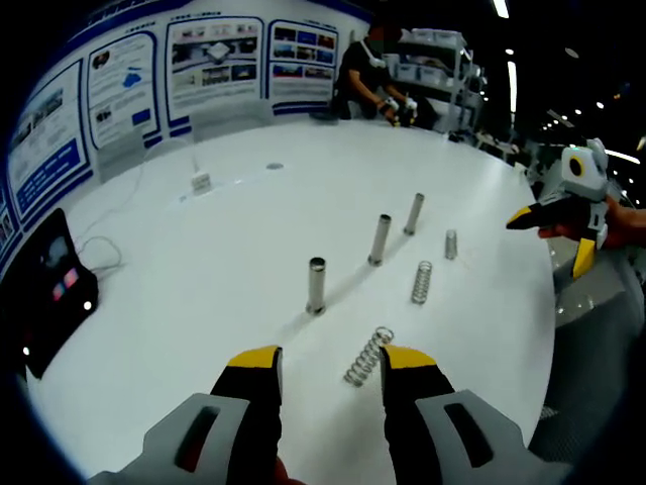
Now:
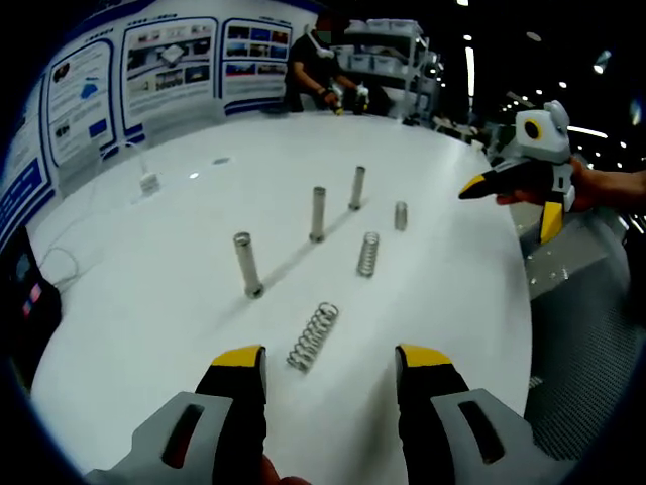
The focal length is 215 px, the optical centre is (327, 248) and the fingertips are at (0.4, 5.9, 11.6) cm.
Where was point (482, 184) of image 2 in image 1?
[528, 216]
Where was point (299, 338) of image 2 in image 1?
[356, 359]
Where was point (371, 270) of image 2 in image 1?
[424, 298]
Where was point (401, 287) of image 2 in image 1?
[447, 315]
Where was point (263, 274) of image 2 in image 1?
[325, 293]
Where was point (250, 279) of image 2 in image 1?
[315, 299]
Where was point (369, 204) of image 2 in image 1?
[422, 229]
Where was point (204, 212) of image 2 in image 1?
[261, 221]
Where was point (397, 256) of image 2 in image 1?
[446, 284]
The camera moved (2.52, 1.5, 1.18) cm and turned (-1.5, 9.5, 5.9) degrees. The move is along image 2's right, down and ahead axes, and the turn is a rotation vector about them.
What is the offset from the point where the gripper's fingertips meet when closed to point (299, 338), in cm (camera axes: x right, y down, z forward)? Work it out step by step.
In image 1: (356, 359)
Lens distortion: too large to triangulate
Estimated depth ≈ 13.4 cm
Right of the camera ≈ -1.9 cm
Down from the camera ≈ 6.1 cm
Offset = (right, down, depth) - fingertips = (-1.9, 6.1, 13.4) - (0.4, 5.9, 11.6) = (-2.3, 0.2, 1.8) cm
Between the fingers? no
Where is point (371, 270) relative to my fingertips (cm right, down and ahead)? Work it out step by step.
In image 1: (424, 298)
Lens distortion: too large to triangulate
Estimated depth ≈ 19.1 cm
Right of the camera ≈ 4.1 cm
Down from the camera ≈ 2.0 cm
Offset = (right, down, depth) - fingertips = (4.1, 2.0, 19.1) - (0.4, 5.9, 11.6) = (3.7, -3.9, 7.5) cm
Between the fingers? no
